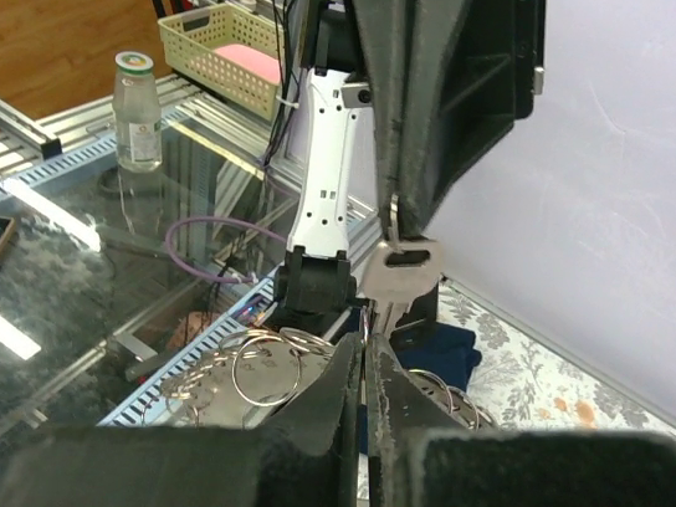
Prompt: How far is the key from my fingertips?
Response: Estimated at 2.4 centimetres.

